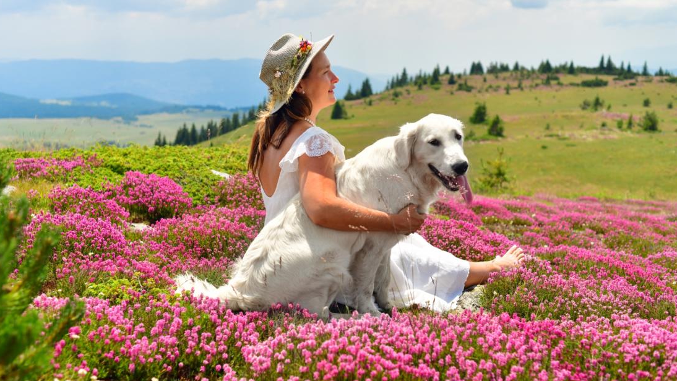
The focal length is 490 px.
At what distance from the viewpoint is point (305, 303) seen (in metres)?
4.73

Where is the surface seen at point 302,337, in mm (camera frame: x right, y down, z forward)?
(-280, 1151, 3850)

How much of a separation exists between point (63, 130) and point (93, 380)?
42.1ft

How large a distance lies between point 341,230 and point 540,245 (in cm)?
610

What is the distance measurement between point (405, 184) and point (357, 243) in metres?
0.73

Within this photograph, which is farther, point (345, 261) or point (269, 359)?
point (345, 261)

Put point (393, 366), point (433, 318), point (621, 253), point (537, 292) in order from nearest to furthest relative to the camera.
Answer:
point (393, 366) < point (433, 318) < point (537, 292) < point (621, 253)

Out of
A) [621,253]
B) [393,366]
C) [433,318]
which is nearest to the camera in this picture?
[393,366]

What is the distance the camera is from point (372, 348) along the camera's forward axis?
12.2ft

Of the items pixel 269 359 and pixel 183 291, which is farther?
pixel 183 291

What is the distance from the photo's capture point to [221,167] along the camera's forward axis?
11689 mm

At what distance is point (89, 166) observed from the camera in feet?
32.9

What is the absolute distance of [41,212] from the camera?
6.96 meters

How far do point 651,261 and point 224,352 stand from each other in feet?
25.2

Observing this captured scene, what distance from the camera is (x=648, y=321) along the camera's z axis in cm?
522

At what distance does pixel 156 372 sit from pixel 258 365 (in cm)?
82

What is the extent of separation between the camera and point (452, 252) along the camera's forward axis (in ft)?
25.3

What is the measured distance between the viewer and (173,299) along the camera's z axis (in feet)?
15.1

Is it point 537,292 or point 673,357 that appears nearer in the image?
point 673,357

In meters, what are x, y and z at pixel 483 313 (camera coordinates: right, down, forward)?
(1.53, 1.29, 5.22)

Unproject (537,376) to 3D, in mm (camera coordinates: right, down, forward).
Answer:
(1355, 1267, 3390)

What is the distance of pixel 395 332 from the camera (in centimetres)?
392

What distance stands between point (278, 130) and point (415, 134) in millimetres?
1446
